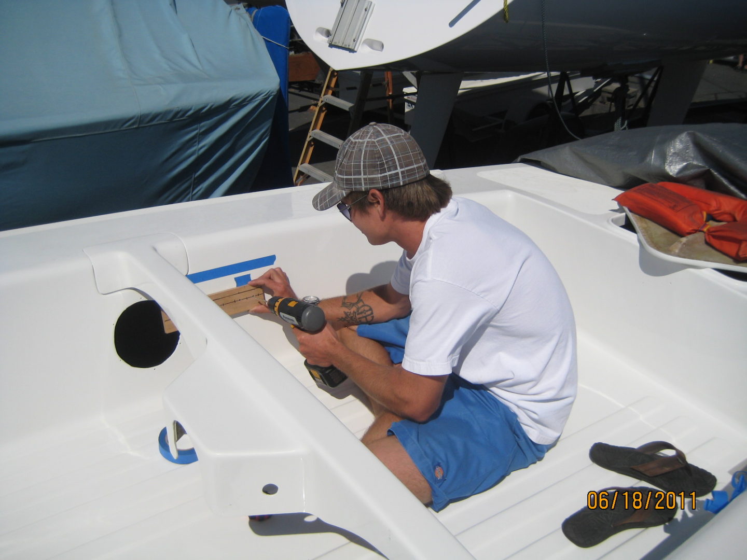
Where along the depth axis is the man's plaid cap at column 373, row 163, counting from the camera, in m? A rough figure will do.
1.41 metres
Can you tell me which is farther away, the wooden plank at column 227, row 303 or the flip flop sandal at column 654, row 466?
the wooden plank
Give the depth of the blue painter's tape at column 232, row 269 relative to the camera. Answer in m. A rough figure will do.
1.79 metres
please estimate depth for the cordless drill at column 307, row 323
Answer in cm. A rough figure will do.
152 centimetres
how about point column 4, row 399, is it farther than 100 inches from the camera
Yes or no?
no
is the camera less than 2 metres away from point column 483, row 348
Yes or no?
yes
